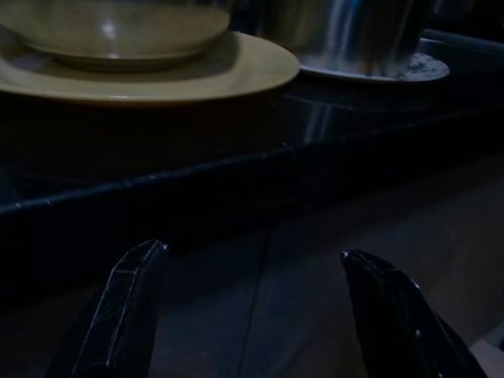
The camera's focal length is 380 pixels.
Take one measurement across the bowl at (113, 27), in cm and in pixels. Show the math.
Real span ≈ 13.8 cm
Edge pixels: (3, 27), (227, 27)
Apparent span = 227 − 3 = 224 px
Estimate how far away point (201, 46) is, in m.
0.253
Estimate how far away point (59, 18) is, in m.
0.199
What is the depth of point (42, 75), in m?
0.220
